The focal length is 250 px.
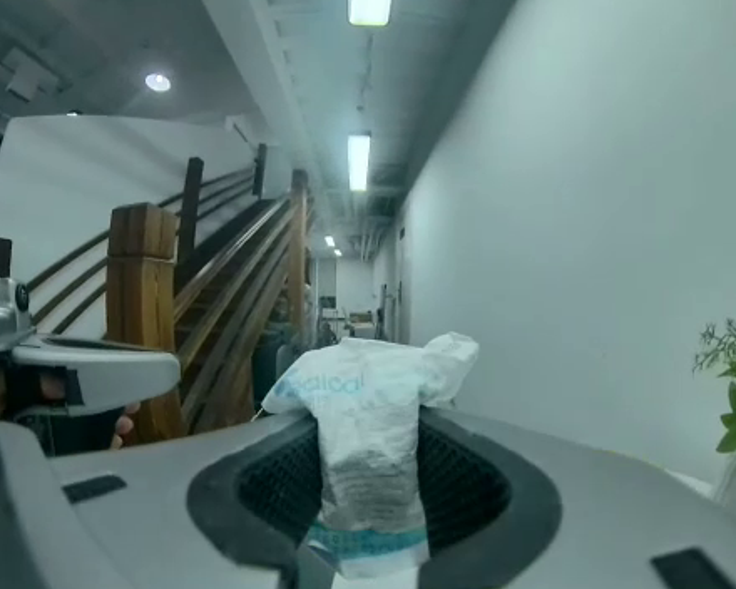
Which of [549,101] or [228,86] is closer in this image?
[549,101]

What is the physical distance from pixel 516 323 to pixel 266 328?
1825mm

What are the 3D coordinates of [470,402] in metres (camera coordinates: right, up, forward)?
(0.512, -0.545, 1.157)

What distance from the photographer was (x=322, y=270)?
169.26 inches

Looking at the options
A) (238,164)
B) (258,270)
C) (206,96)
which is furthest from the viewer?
(238,164)

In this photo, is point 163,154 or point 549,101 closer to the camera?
point 549,101

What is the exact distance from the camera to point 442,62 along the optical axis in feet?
4.21

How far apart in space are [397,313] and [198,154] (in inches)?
132.20

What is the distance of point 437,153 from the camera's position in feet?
5.69

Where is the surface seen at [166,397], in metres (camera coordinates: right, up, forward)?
(-0.646, -0.333, 0.658)

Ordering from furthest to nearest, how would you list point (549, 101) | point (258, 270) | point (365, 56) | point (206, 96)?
point (206, 96), point (258, 270), point (365, 56), point (549, 101)

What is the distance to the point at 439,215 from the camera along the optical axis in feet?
5.70

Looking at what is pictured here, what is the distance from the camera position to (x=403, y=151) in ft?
8.20

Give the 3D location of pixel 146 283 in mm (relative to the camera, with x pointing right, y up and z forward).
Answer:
(-630, 26, 586)

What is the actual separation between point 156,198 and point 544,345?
3.23 meters

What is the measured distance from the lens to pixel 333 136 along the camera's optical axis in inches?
88.37

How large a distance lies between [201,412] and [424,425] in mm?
1435

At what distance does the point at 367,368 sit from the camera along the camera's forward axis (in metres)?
0.10

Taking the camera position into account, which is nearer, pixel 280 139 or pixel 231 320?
pixel 231 320

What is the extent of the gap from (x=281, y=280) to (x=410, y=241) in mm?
1417

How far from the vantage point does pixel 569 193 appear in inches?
21.72

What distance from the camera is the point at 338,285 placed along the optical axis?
431.0 centimetres

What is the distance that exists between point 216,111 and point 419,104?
2442 mm
